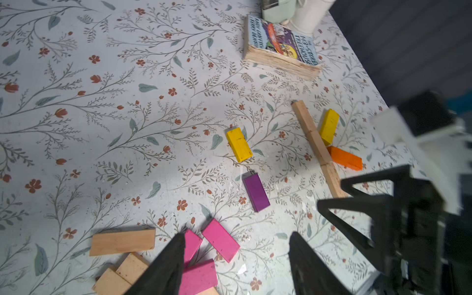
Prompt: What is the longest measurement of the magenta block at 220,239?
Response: 2.4 inches

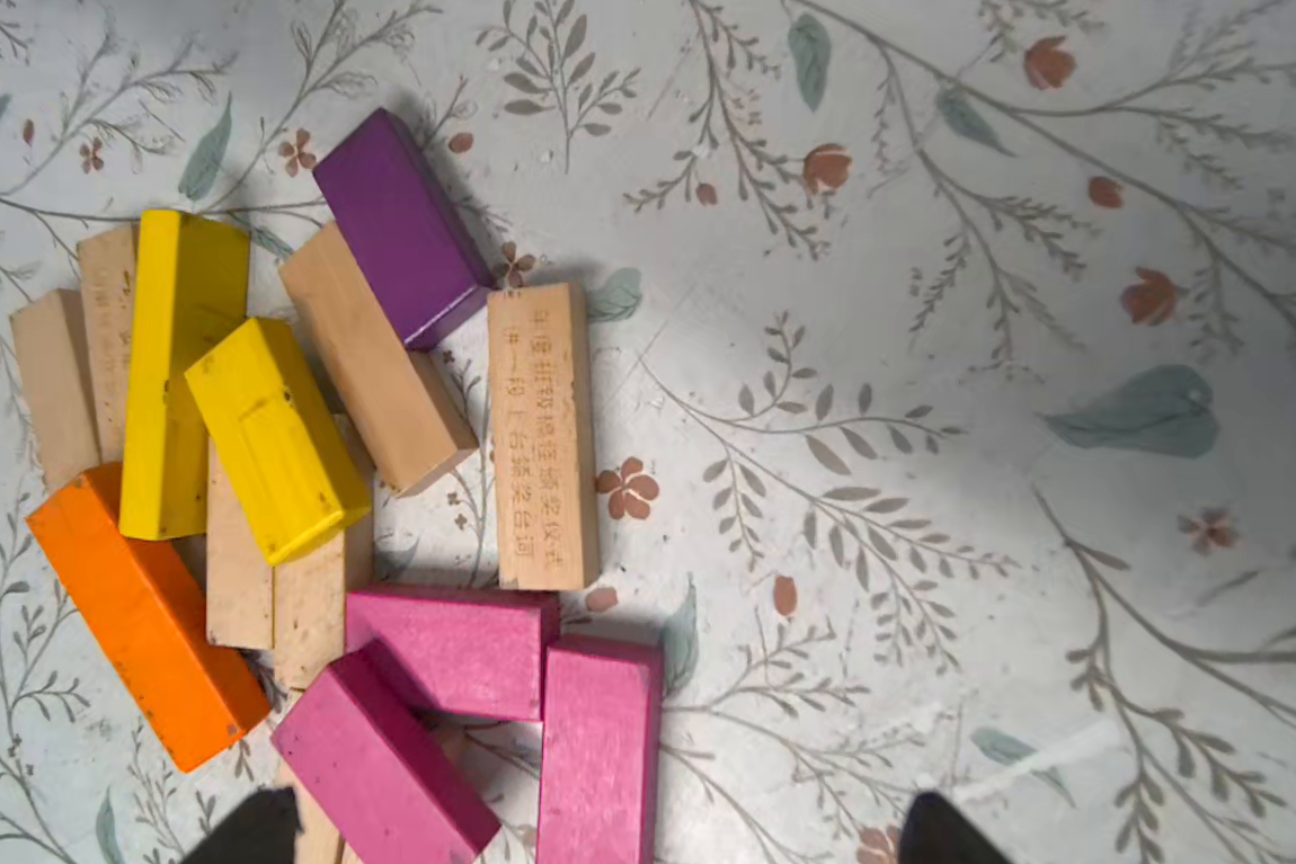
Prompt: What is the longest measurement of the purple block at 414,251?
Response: 2.4 inches

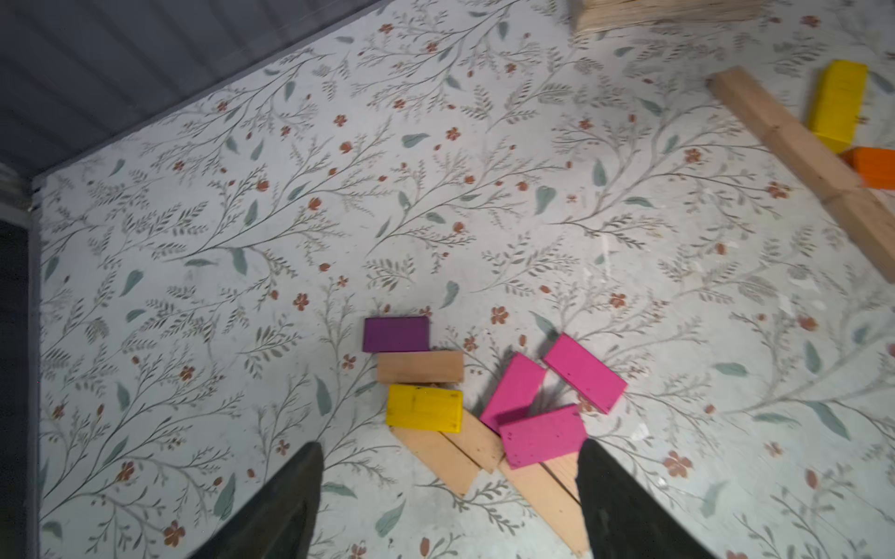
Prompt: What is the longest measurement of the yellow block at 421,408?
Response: 2.3 inches

